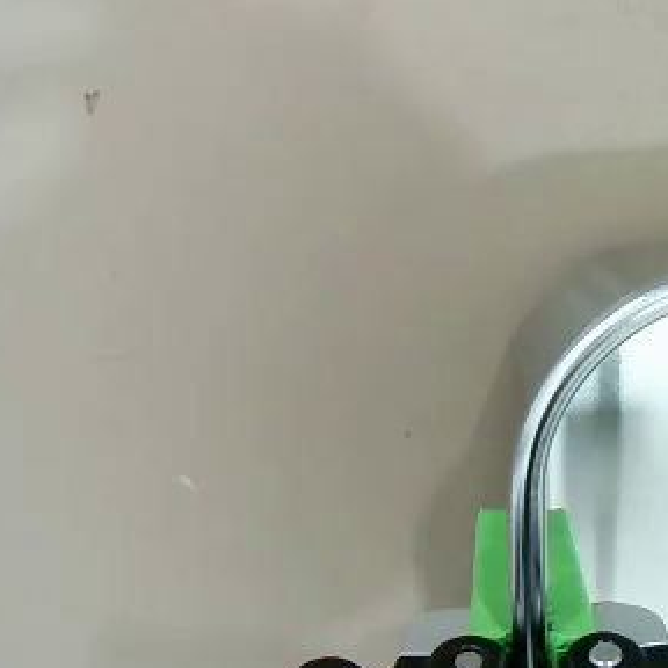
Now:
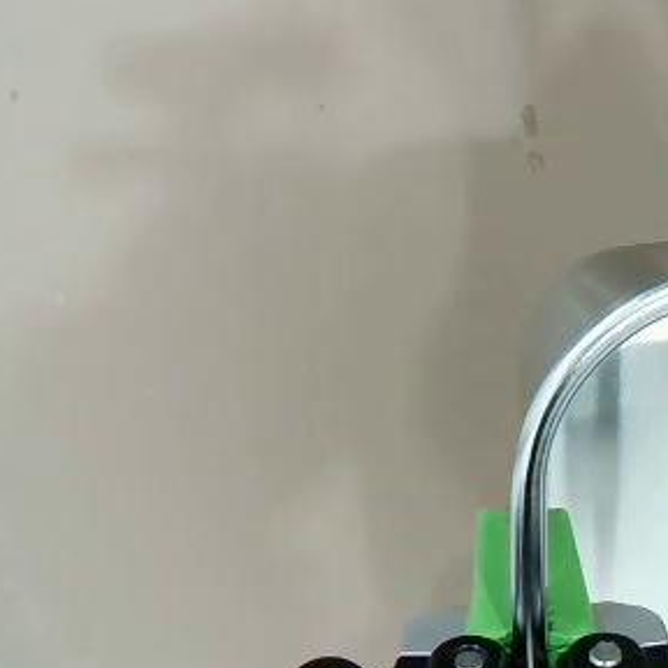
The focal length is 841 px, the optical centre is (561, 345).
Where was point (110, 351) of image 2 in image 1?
[280, 547]
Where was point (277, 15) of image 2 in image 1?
out of view
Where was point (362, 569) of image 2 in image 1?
out of view
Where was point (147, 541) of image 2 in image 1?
out of view
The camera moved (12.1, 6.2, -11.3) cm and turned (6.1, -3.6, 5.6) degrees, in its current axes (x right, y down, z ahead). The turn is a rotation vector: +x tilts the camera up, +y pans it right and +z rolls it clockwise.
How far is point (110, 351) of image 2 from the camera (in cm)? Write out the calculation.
In image 1: (280, 547)
Lens distortion: too large to triangulate
Depth: about 27.6 cm
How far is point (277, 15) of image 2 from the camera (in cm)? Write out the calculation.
In image 1: out of view, so can't triangulate
Depth: about 26.0 cm
